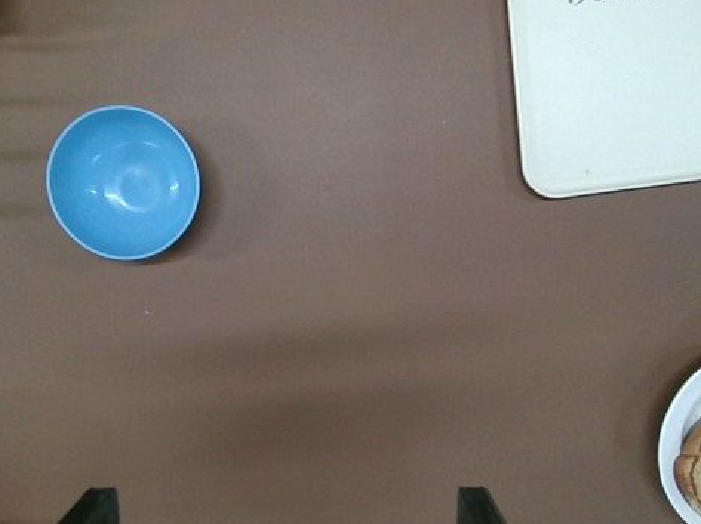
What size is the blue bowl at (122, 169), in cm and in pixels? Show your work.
Physical span ≈ 13.6 cm
Edge pixels: (67, 127), (177, 237)
Span in pixels = sqrt((177 - 67)^2 + (237 - 127)^2) = 156 px
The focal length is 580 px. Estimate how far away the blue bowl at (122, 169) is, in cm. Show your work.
Distance from the camera = focal length * physical span / span in pixels = 580 * 13.6 / 156 = 50.6 cm
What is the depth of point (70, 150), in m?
0.520
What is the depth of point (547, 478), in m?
0.596
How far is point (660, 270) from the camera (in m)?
0.572
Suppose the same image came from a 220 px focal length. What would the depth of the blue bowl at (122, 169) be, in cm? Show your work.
Distance from the camera = focal length * physical span / span in pixels = 220 * 13.6 / 156 = 19.2 cm
